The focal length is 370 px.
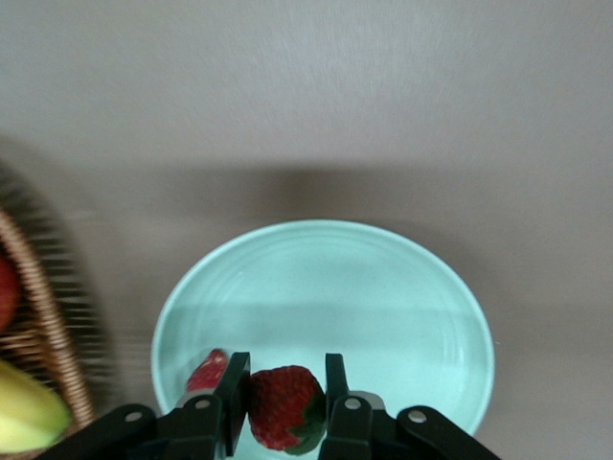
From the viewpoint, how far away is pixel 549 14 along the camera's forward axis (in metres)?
0.178

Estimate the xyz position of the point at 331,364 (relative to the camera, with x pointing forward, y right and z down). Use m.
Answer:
(0.149, 0.009, 0.052)

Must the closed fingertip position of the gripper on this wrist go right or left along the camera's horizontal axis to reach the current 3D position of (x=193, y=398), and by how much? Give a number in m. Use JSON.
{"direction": "left", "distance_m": 0.027}

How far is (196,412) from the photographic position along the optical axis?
0.112 m

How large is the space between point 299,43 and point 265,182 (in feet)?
0.240

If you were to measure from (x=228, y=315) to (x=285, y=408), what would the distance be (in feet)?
0.309

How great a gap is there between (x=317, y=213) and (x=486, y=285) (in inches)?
4.33

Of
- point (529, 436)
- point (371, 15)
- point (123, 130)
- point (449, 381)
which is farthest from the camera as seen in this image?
point (529, 436)

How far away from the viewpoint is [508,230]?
21.0 centimetres

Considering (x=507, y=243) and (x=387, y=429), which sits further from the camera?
(x=507, y=243)

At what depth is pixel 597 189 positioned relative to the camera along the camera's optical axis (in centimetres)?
20.1

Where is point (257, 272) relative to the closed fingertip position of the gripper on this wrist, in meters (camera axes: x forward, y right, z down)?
(0.053, -0.020, -0.040)

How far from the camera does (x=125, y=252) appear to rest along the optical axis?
0.732 feet

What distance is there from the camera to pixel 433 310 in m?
0.216

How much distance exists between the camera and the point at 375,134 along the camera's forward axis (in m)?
0.198

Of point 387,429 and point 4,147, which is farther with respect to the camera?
point 4,147

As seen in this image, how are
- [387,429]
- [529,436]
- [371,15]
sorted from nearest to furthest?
[387,429], [371,15], [529,436]

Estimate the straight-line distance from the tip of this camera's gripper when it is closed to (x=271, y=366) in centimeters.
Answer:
7.8

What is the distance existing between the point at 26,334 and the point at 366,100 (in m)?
0.252

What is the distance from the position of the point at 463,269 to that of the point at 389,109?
102 mm

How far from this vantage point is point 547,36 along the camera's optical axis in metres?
0.181

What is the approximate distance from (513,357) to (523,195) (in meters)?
0.106

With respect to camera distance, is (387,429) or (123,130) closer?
(387,429)

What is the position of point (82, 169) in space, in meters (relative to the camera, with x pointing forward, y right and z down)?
(0.209, -0.129, -0.037)

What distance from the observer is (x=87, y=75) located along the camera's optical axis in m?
0.194

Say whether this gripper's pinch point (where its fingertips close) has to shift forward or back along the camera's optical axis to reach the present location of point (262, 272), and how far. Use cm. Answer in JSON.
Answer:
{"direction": "forward", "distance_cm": 5.3}

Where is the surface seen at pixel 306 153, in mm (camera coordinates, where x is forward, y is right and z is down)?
(202, -1, -44)
